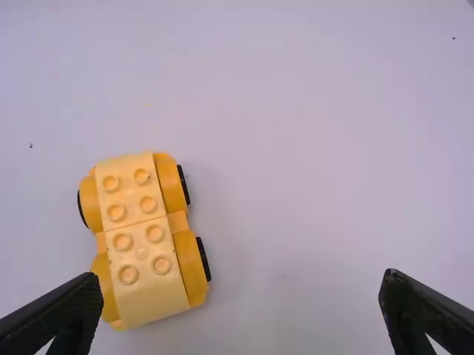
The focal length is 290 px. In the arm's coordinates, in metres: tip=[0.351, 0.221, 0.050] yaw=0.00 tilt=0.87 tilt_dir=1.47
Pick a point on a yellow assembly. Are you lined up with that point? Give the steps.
Yellow assembly: at (150, 266)
Spot straight below the gripper: (223, 296)
Error right in the image ≈ -0.038 m
Error up in the image ≈ 0.012 m
Image right, in the arm's axes = (cos(yaw), sin(yaw)) = (cos(0.00), sin(0.00)) = (1.000, 0.000)
Image up, in the arm's axes = (-sin(yaw), cos(yaw)) = (0.000, 1.000)
Move = error right × image right + error up × image up = -0.038 × (1.000, 0.000) + 0.012 × (0.000, 1.000) = (-0.038, 0.012) m
Target = tip + move = (0.351, 0.221) + (-0.038, 0.012) = (0.313, 0.233) m
Distance to move = √((-0.038)² + 0.012²) = 0.040 m
Lined up (within 0.02 m)? 0.040 ≥ 0.02, so no
